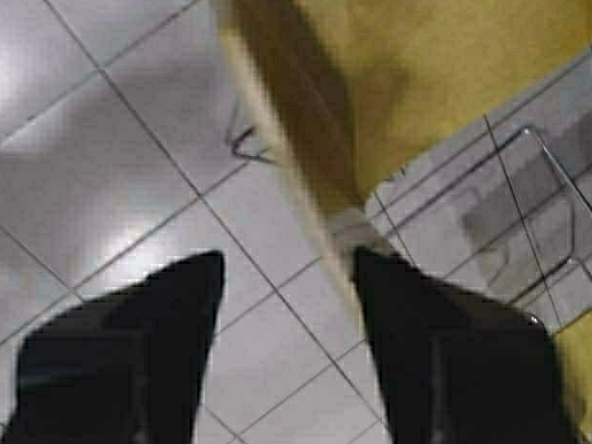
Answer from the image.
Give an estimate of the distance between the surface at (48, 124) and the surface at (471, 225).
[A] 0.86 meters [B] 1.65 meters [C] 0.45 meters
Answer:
A
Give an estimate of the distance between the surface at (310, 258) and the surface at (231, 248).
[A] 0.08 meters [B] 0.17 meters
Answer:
B
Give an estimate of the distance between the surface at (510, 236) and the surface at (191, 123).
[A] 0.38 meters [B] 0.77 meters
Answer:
B
